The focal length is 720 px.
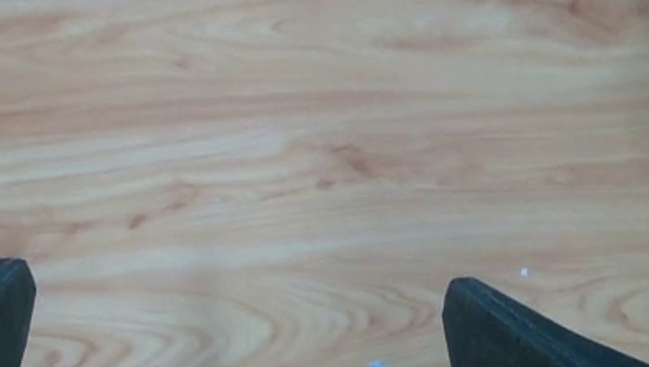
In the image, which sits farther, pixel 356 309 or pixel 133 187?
pixel 133 187

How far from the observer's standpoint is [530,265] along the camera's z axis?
0.345m

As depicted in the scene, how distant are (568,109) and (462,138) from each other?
2.27 inches

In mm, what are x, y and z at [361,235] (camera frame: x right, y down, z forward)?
(17, 25, 351)

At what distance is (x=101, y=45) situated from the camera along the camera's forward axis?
0.407 meters

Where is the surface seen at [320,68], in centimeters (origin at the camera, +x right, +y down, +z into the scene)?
(-0.4, -6.3, 39.9)

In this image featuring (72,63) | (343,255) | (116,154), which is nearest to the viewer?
(343,255)

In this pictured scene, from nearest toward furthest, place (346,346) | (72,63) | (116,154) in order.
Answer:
(346,346)
(116,154)
(72,63)

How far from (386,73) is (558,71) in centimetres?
9.1

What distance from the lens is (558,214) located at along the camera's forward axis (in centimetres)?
35.8

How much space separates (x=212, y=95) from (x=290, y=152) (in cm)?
5.7

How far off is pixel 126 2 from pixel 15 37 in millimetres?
70

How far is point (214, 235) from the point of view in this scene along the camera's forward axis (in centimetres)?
35.0

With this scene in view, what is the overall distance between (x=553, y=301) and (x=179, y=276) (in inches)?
6.82

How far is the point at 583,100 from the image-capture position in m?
0.390

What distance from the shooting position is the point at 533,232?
353mm

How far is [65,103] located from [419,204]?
201mm

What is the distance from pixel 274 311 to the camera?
0.332m

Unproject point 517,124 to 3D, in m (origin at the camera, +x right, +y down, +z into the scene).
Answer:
(0.097, -0.030, 0.382)

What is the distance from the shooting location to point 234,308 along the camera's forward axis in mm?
333

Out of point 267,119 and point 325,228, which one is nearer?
point 325,228

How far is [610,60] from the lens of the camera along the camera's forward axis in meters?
0.402

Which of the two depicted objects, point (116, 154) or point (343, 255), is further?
point (116, 154)
